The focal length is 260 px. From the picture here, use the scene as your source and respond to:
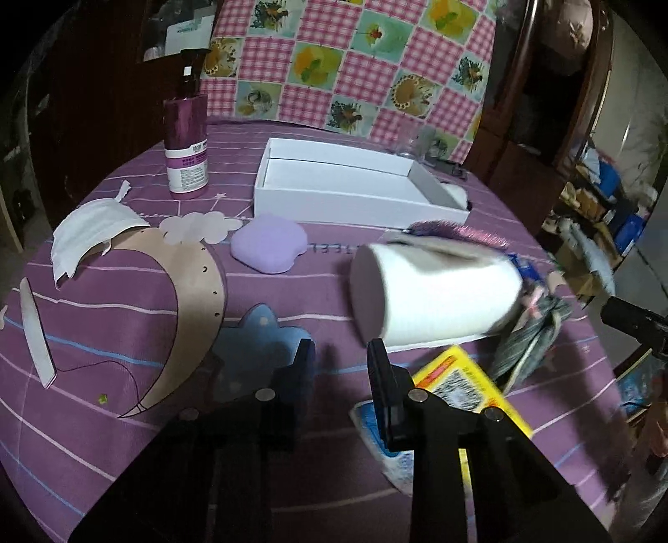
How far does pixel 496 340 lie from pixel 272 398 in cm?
22.0

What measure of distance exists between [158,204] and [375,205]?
0.27 m

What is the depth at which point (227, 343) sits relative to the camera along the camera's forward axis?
6.27 inches

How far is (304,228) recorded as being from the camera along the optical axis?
0.27 metres

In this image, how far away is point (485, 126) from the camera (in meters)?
0.56

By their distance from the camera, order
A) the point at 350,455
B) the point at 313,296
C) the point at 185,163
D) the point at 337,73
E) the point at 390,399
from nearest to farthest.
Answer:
the point at 390,399, the point at 350,455, the point at 313,296, the point at 185,163, the point at 337,73

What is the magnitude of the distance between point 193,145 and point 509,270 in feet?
1.15

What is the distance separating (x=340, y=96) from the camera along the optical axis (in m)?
0.51

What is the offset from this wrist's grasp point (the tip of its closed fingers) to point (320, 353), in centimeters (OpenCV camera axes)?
(-1.3, 1.6, 4.0)

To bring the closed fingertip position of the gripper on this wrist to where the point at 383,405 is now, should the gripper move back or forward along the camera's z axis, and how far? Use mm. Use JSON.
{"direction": "back", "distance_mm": 54}

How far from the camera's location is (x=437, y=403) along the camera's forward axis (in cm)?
7.2

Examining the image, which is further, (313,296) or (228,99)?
(228,99)

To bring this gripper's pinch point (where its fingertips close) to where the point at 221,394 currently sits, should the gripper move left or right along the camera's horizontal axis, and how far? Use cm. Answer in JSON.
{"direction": "left", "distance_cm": 7.3}

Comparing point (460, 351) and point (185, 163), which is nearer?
point (460, 351)

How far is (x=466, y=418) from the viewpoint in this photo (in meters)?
0.07

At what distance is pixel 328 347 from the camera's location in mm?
175

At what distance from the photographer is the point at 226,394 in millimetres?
135

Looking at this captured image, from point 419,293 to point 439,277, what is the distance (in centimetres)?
2.1

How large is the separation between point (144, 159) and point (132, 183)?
11.2cm

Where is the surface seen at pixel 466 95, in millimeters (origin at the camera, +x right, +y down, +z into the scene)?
(321, -470, 463)

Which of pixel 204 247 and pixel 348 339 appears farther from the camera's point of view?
pixel 204 247

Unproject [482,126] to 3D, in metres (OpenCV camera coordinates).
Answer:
(0.417, -0.448, 0.563)

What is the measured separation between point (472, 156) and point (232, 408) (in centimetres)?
82.8

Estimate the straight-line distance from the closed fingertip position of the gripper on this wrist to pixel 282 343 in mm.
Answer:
56

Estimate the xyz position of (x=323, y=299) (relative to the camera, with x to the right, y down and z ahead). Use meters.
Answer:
(-0.013, 0.015, 0.204)

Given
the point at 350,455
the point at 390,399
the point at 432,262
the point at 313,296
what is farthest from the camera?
the point at 313,296

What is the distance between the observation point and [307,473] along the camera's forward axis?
4.45 inches
